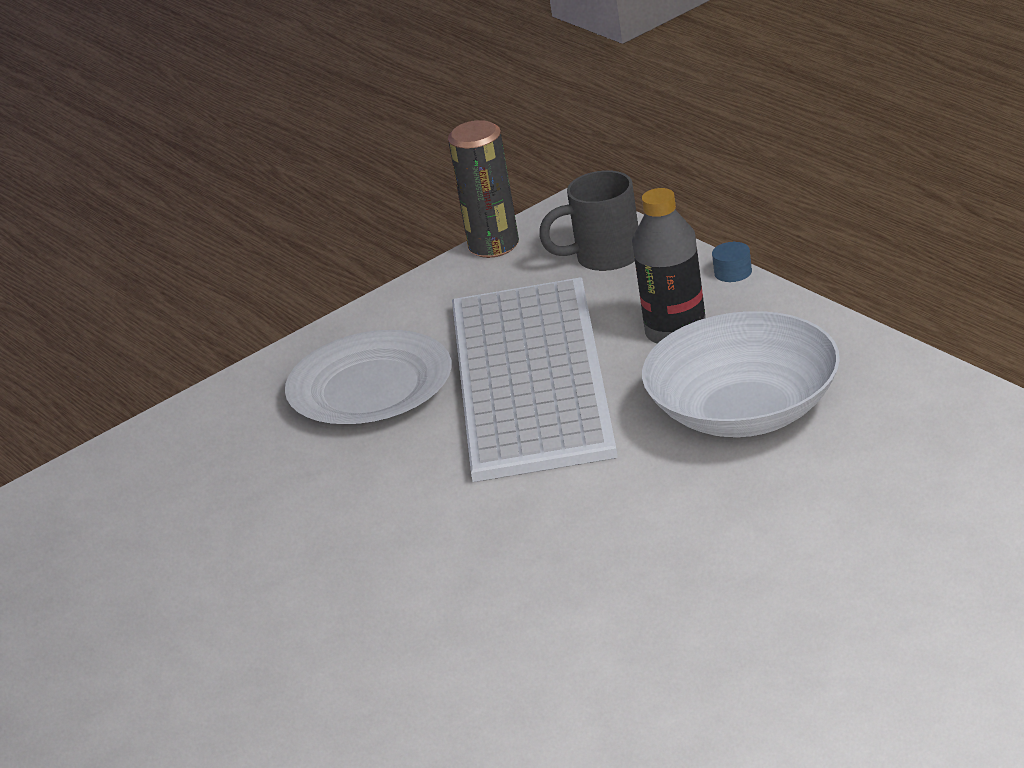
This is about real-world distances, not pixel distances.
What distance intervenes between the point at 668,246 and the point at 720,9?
2.76 m

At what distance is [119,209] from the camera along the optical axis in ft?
15.07

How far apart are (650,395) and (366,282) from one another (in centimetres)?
211.0

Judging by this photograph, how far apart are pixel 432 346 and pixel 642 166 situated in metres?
2.13

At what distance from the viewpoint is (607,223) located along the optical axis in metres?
2.42

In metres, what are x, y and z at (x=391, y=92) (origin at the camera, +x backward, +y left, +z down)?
(-4.837, 0.237, -0.574)

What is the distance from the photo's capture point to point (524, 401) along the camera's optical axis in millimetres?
2240

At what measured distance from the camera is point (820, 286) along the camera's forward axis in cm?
399.8

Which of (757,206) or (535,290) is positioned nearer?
(535,290)

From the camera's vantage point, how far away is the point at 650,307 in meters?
2.30

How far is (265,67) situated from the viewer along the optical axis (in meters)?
5.02

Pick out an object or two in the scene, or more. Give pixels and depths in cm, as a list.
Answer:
- bowl [741,372]: 224.4 cm
- can [483,188]: 245.3 cm

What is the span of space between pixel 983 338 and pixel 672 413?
176.4cm

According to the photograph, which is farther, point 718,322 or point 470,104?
point 470,104

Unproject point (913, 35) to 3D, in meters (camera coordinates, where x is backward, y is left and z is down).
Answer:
(-4.703, -0.769, -0.668)

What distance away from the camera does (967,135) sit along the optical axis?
434.4 centimetres

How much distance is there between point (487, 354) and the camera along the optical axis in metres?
2.32

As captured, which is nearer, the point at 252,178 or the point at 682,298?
the point at 682,298
